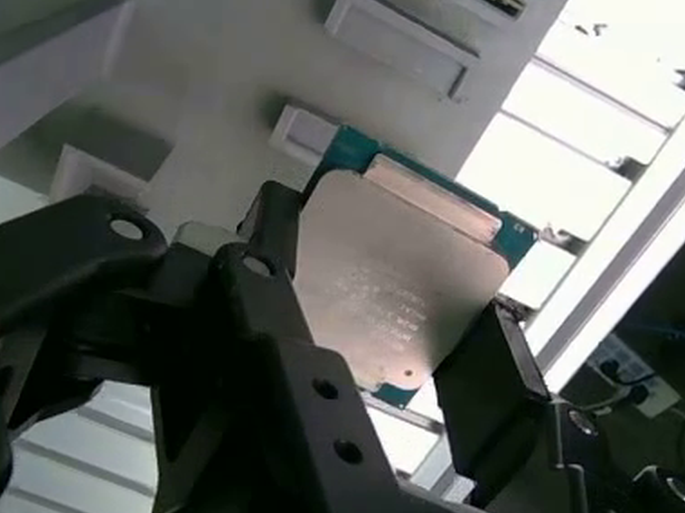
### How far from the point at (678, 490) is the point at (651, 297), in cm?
122.7 cm

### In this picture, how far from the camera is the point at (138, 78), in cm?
28.5 cm

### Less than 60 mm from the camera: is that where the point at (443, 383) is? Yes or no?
No

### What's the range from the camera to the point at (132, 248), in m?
0.101 m

